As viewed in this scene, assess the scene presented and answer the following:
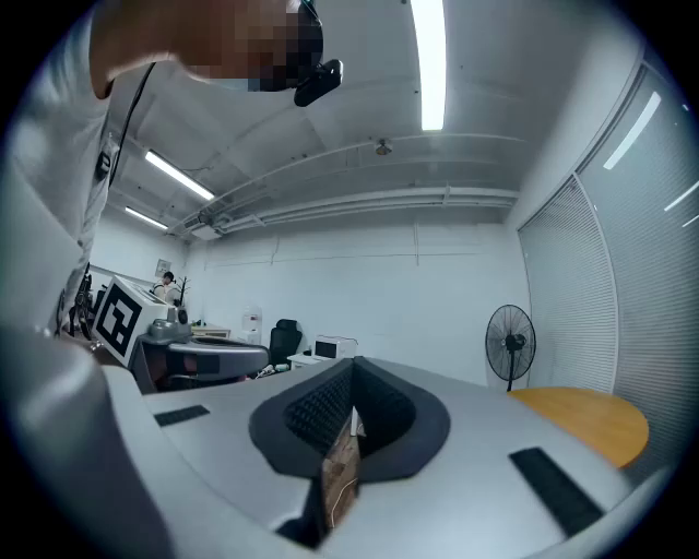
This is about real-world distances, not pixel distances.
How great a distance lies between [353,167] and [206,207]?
141.92 inches

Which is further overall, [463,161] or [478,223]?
[478,223]

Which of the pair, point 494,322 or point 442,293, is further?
point 442,293

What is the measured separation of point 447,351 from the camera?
6.125ft

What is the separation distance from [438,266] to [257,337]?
318.0 centimetres

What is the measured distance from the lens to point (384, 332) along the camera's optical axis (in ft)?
7.059

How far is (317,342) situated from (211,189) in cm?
413.6

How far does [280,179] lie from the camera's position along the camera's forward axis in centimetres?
288.0

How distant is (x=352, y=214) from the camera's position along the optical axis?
2788mm

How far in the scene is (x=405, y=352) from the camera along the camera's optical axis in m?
2.014

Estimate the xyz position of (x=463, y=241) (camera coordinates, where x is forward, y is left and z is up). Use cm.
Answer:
(214.9, -162.2, 51.6)

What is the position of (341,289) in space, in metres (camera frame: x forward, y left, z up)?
(2.480, 0.172, -0.193)

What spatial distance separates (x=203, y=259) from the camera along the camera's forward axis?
3967 mm

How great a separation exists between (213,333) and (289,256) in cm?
209.7

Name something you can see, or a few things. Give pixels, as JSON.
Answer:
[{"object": "floor fan", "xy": [510, 340]}]

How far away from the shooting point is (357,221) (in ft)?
8.921

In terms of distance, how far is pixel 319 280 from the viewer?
2.627m

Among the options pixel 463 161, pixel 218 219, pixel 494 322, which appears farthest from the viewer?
pixel 218 219
